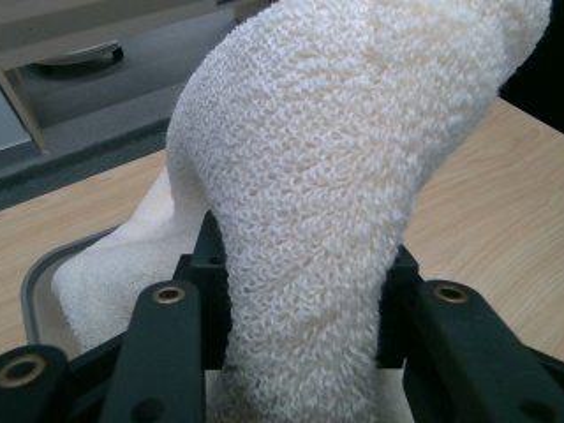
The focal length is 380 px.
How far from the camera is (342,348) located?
7.6cm

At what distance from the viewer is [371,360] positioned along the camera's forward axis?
0.257ft

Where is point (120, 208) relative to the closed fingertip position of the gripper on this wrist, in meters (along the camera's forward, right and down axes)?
(0.342, -0.200, -0.010)

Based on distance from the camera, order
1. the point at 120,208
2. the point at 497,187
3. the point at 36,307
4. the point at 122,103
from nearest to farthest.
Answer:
the point at 36,307
the point at 120,208
the point at 497,187
the point at 122,103

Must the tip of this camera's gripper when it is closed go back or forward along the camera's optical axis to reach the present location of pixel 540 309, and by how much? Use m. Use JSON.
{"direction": "forward", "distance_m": 0.286}

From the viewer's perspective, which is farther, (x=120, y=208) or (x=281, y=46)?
(x=120, y=208)

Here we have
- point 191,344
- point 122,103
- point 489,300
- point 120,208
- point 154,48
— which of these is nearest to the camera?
point 191,344

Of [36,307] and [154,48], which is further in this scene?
[154,48]

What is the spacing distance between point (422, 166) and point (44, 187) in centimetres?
142.9

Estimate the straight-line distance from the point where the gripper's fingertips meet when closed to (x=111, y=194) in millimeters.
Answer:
418

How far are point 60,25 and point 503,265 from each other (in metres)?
1.35

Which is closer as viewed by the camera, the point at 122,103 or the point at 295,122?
the point at 295,122

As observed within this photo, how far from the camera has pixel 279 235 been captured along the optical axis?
0.08 m

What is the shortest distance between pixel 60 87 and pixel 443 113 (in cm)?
191.6

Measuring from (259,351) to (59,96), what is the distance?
1.85 m

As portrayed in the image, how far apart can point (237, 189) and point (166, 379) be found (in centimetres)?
4.1

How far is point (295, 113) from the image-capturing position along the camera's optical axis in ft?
0.25

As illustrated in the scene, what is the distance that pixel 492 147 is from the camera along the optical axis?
554 mm

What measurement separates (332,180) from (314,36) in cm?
2.9

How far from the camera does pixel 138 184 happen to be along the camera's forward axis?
1.581ft

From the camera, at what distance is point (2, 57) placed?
1096mm

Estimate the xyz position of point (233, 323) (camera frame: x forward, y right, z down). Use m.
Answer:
(0.079, -0.010, 0.023)

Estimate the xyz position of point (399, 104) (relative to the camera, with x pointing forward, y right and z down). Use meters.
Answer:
(0.076, 0.023, -0.021)

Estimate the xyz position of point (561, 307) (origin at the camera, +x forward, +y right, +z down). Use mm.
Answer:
(401, 274, 95)

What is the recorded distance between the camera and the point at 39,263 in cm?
30.2

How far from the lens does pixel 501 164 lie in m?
0.53

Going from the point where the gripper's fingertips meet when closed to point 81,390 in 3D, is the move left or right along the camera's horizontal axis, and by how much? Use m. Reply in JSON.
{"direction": "left", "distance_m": 0.035}
